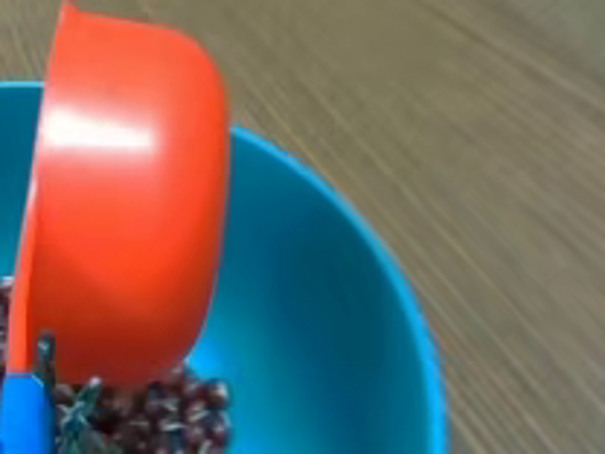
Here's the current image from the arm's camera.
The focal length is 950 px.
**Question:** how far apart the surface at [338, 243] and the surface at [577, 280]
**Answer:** In the real scene, the surface at [338, 243] and the surface at [577, 280] are separated by 16.8 cm, point to point.

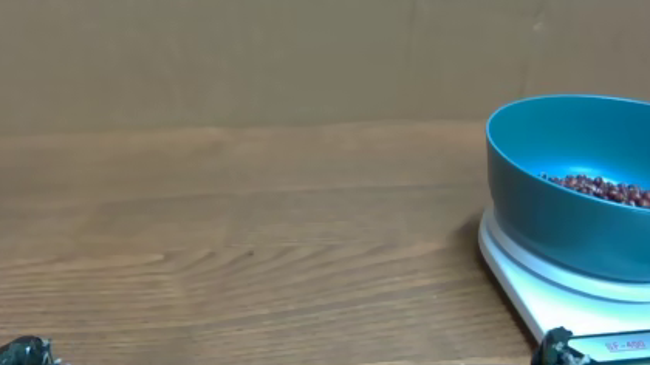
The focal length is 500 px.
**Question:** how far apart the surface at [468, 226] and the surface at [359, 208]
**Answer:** In the real scene, the surface at [468, 226] and the surface at [359, 208] are separated by 9.3 cm, point to point.

